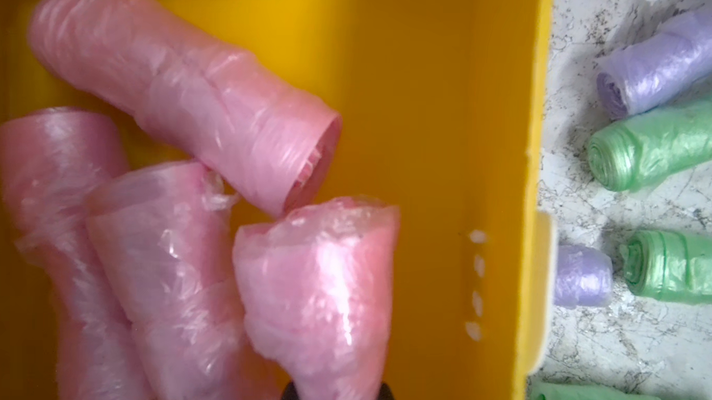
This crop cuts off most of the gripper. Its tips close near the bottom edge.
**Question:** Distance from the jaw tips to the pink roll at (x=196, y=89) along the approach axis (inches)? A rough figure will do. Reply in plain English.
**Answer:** For the fingertips to be even with the pink roll at (x=196, y=89), the arm must advance 2 in.

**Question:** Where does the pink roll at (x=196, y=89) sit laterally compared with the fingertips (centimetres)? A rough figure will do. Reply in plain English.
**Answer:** Centering the tool tip on the pink roll at (x=196, y=89) calls for a sideways translation of 4 cm to the left.

